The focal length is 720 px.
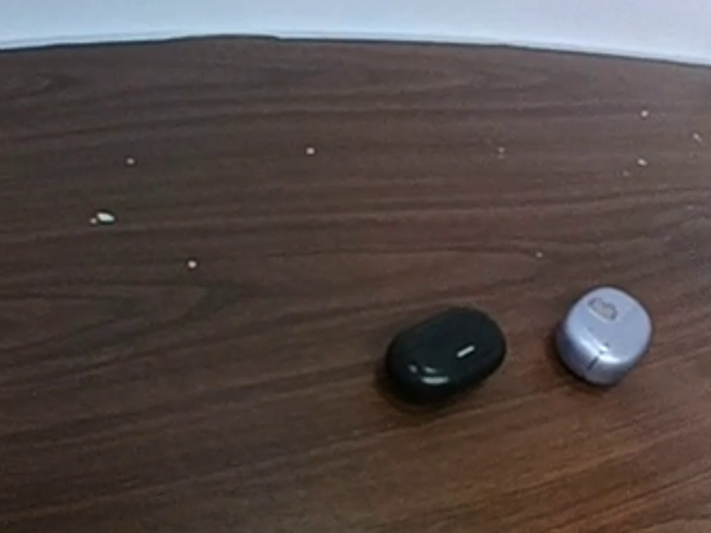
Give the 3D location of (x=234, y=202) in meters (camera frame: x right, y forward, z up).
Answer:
(-0.067, 0.395, 0.036)

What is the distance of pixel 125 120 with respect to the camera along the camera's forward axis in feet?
1.378

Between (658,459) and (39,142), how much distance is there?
39.0 centimetres

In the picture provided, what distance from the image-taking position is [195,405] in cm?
30.5

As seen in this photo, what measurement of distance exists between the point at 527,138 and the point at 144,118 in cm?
27.8

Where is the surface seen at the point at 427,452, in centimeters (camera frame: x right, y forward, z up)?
(3.3, 32.0, -8.5)

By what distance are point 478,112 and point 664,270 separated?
0.181 m

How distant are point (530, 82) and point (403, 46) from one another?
113 mm

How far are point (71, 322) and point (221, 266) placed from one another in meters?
0.083

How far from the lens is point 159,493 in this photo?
27.3 cm

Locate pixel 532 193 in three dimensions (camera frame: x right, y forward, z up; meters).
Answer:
(0.120, 0.477, 0.049)

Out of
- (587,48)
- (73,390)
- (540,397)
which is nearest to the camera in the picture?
(73,390)

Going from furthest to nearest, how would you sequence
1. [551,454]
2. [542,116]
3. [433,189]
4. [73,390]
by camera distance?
[542,116] → [433,189] → [551,454] → [73,390]

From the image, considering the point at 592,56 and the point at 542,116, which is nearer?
the point at 542,116

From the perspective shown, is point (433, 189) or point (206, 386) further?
point (433, 189)

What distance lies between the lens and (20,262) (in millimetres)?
330

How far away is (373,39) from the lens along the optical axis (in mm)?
566

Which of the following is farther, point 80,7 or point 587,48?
point 587,48

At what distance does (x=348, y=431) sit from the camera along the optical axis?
31.8cm

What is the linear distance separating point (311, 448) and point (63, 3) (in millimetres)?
367

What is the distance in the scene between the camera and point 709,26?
0.759 meters

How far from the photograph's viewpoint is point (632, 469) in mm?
342

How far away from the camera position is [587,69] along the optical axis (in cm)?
64.0
